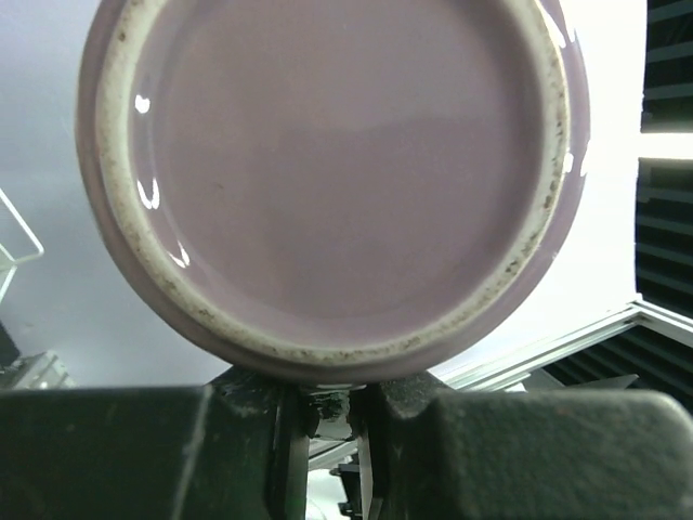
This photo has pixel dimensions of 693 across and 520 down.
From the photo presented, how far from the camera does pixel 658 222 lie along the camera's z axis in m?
2.352

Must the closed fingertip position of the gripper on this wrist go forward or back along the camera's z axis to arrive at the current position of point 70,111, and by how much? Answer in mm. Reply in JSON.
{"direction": "forward", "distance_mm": 348}

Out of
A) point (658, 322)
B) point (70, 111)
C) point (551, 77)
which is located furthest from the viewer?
point (658, 322)

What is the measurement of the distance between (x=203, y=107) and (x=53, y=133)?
544 mm

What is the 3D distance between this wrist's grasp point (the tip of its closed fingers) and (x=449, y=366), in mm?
660

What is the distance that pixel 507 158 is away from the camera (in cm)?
7.4

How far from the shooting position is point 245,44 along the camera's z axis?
7.3 cm

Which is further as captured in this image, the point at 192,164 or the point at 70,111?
the point at 70,111

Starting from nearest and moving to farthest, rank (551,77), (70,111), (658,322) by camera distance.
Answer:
1. (551,77)
2. (70,111)
3. (658,322)

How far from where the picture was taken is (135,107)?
0.072 meters

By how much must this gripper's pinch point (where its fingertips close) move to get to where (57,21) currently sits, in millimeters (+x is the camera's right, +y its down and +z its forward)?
(-317, -293, 327)

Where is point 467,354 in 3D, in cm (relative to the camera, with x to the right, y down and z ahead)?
(22.8, 16.3, 75.2)

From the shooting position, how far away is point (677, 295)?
2.391m

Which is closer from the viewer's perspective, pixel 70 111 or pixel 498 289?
pixel 498 289

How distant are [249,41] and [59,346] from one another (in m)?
0.634

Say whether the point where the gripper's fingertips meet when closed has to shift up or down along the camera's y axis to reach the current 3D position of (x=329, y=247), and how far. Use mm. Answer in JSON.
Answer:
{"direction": "up", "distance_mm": 22}

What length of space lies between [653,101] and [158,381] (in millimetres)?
2366

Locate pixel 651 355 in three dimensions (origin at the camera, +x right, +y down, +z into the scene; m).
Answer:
(2.051, 0.610, 2.751)

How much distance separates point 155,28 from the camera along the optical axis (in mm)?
70

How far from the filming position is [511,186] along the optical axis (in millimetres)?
74

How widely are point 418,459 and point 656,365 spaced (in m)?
3.457

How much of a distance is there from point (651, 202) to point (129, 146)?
2.938 meters

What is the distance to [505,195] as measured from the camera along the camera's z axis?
74 mm

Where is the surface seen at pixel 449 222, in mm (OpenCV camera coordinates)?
(20, -7, 76)

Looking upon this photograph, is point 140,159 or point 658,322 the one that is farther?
point 658,322

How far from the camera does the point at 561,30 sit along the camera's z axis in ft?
0.224
